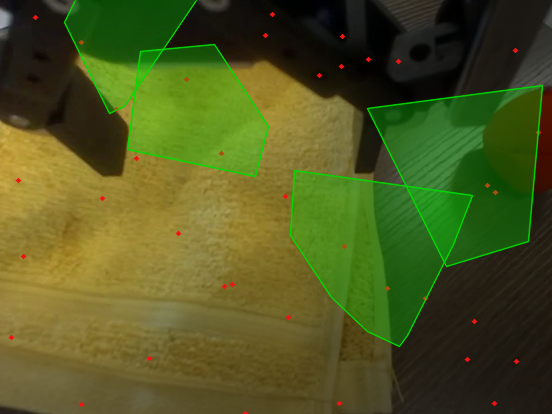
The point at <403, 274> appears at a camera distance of 7.4 in.
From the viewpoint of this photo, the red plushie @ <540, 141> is 7.8 in away.
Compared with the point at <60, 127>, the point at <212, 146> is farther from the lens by 2.9 in.
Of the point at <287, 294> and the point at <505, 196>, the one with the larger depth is the point at <505, 196>.
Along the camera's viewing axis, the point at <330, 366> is 6.4 in out.
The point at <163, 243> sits 7.0 in from the camera.
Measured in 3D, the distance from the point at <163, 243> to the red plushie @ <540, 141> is 7.2 in.
